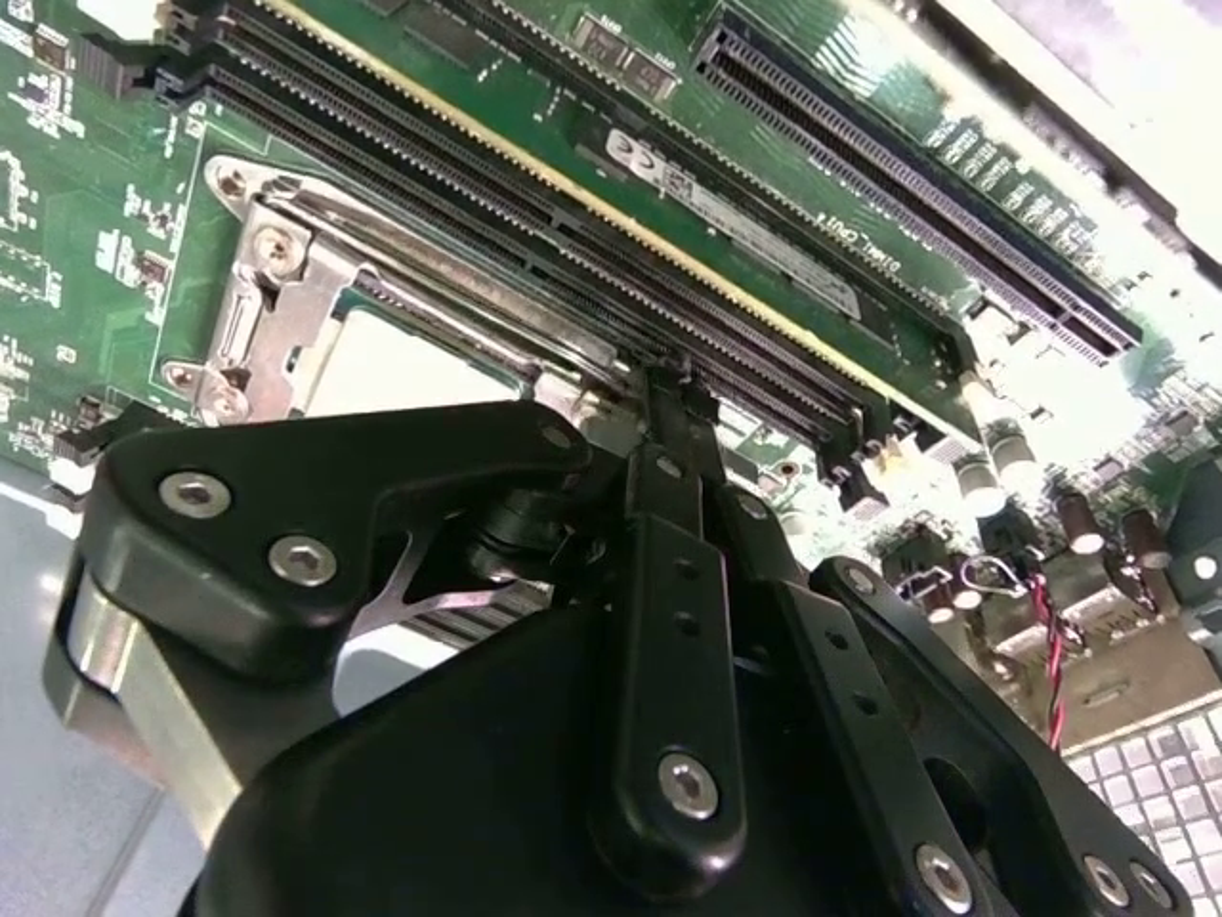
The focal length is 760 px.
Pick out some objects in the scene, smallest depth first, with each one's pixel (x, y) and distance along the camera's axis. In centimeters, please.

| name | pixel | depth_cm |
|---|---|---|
| green computer motherboard | [676, 127] | 12.3 |
| green RAM module | [860, 293] | 12.9 |
| red and black wire | [1056, 629] | 15.7 |

